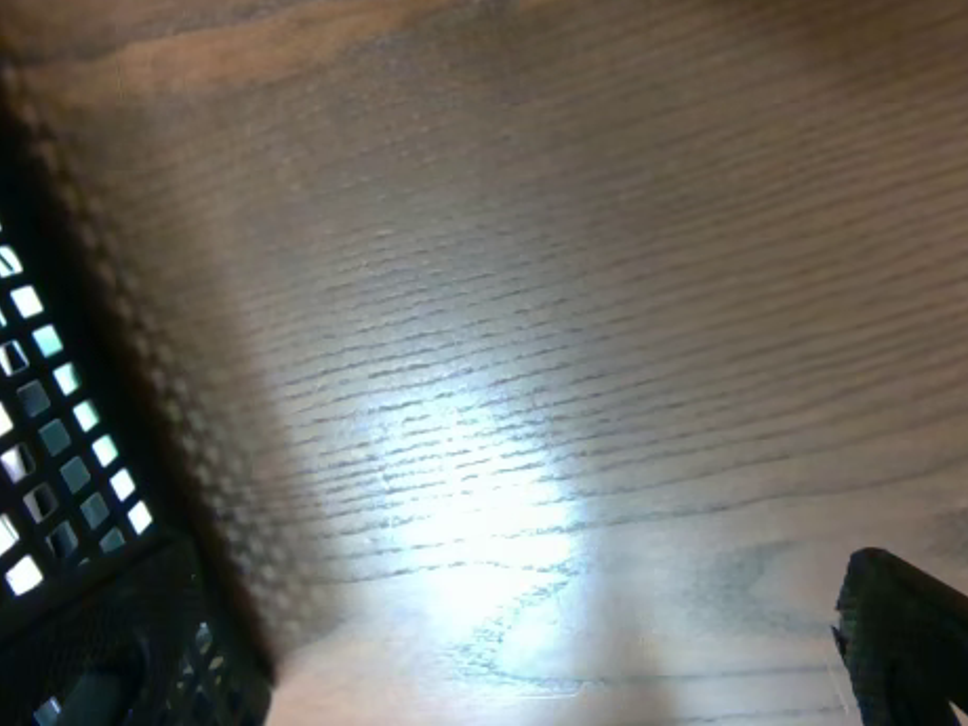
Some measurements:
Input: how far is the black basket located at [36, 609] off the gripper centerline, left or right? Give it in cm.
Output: left 5.2 centimetres
